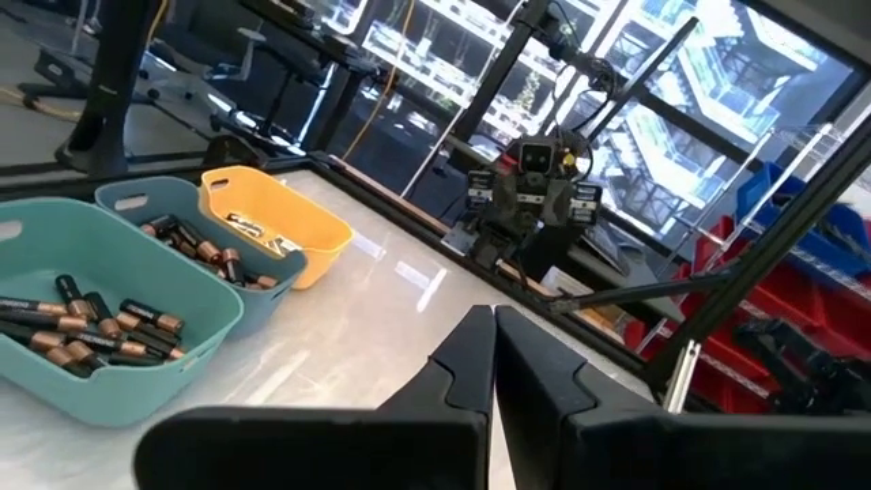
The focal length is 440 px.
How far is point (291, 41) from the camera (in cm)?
291.9
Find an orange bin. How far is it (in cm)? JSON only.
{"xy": [240, 191], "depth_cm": 51.2}
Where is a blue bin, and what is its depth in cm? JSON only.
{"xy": [841, 217], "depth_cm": 206.0}
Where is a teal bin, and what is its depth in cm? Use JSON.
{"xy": [64, 237], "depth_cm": 30.9}
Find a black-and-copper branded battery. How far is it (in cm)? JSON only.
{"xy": [170, 324], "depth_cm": 31.1}
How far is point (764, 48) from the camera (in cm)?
275.8
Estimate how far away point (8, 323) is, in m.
0.263
